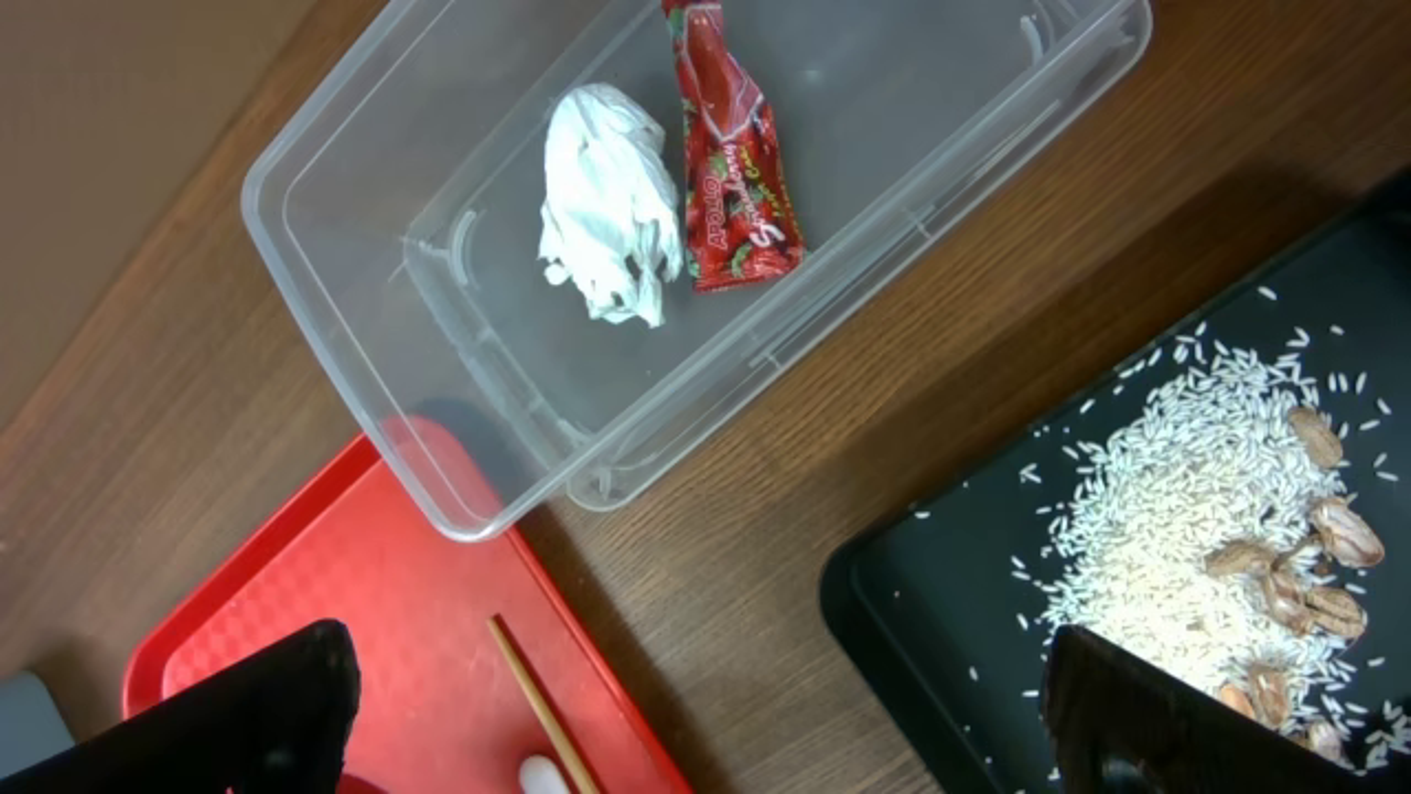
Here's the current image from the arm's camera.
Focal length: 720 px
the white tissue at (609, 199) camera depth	317 millimeters.
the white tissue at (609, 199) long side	100 millimeters.
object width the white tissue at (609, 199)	59 millimeters.
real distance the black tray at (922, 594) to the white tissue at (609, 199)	219 millimeters.
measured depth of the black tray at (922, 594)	306 millimeters.
